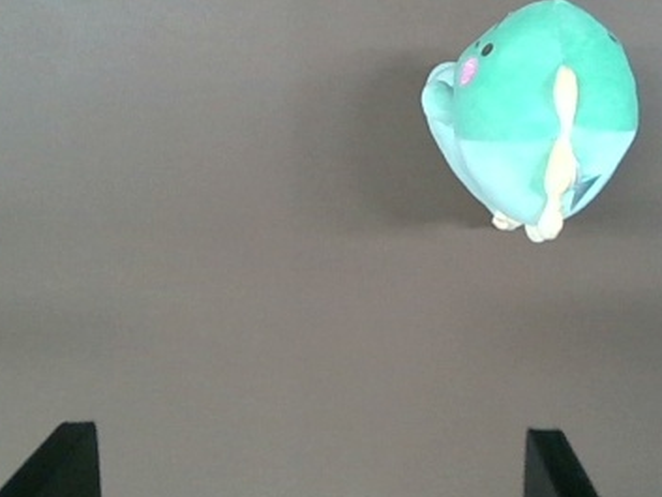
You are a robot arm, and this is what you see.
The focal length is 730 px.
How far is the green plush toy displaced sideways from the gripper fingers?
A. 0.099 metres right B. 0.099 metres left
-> A
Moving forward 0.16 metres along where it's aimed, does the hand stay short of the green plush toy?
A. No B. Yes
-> B
